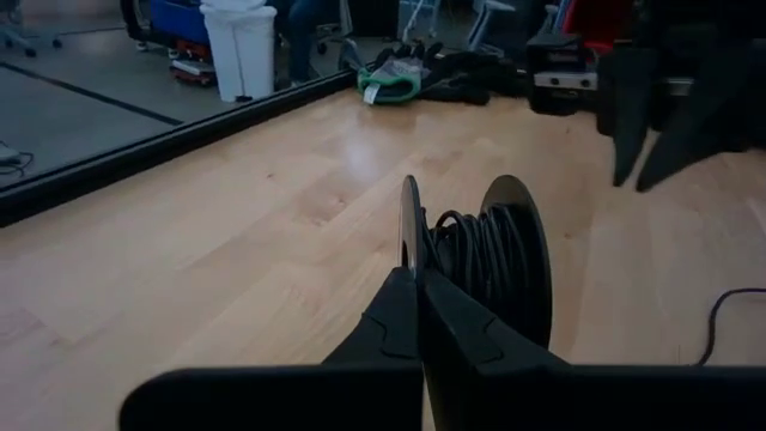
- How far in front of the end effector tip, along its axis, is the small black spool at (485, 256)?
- 0.018 m
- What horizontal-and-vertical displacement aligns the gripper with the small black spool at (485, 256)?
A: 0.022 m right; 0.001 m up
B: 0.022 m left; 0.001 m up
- A: 0.022 m right; 0.001 m up
